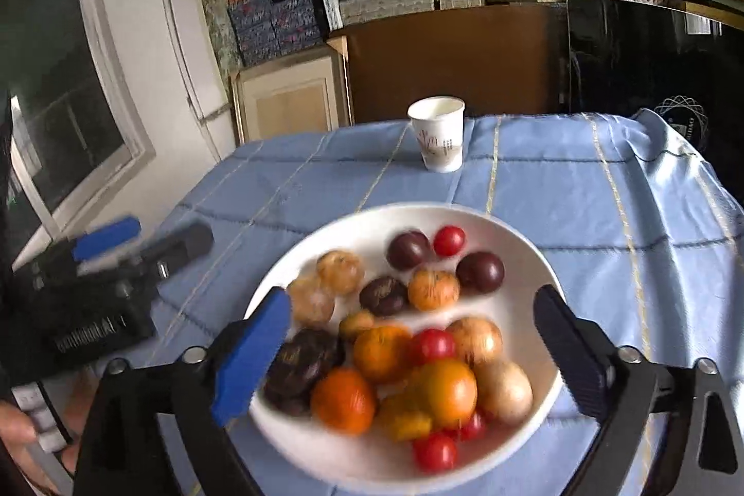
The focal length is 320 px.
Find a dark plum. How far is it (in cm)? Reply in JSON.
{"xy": [480, 271], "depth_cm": 23.6}
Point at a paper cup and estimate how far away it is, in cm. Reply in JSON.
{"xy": [438, 133], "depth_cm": 38.7}
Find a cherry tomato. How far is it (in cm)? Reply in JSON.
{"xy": [449, 241], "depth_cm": 28.6}
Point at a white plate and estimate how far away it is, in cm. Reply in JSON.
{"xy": [535, 263], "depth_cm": 24.1}
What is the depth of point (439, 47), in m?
1.096
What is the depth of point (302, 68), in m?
1.213
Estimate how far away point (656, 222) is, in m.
0.267
